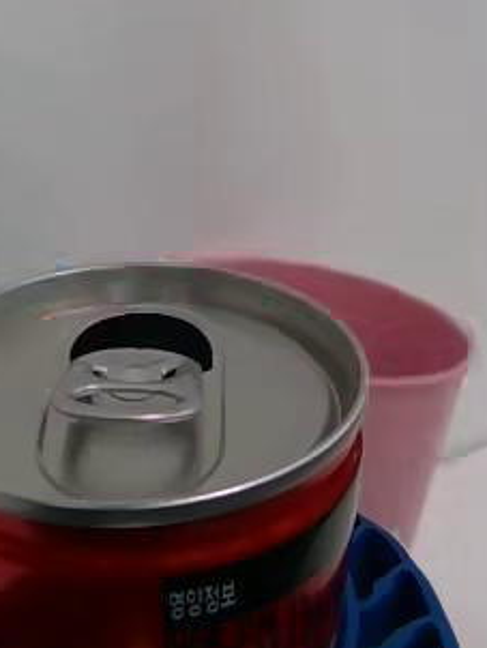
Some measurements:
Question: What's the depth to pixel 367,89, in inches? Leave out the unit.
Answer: 20.8

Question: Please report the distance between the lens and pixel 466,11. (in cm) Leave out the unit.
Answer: 56.2

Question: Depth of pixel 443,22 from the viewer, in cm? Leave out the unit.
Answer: 55.0

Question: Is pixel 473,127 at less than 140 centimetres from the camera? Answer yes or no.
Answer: yes

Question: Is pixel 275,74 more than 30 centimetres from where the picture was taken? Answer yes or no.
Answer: yes

